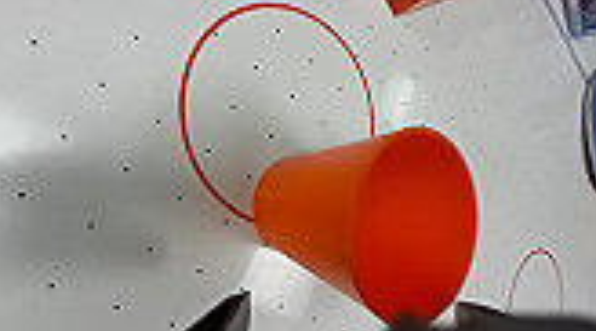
[request] How far from the camera would you say pixel (365, 89) is, in inches? Answer in a sentence.
[reply] Relative to the camera, pixel (365, 89) sits at a depth of 8.5 inches.
[request] How far from the camera would you say pixel (328, 230) is, in inches? Answer in a sentence.
[reply] Relative to the camera, pixel (328, 230) sits at a depth of 4.3 inches.
[request] How far from the camera would you say pixel (543, 81) is, in inches? Answer in a sentence.
[reply] Relative to the camera, pixel (543, 81) sits at a depth of 14.0 inches.
[request] How far from the camera would you say pixel (561, 172) is, in inches? Answer in a sentence.
[reply] Relative to the camera, pixel (561, 172) sits at a depth of 14.8 inches.
[request] How far from the camera would you say pixel (96, 78) is, in inches? Answer in a sentence.
[reply] Relative to the camera, pixel (96, 78) sits at a depth of 5.4 inches.
[request] How far from the camera would you say pixel (158, 230) is, in inches? Answer in a sentence.
[reply] Relative to the camera, pixel (158, 230) sits at a depth of 5.9 inches.
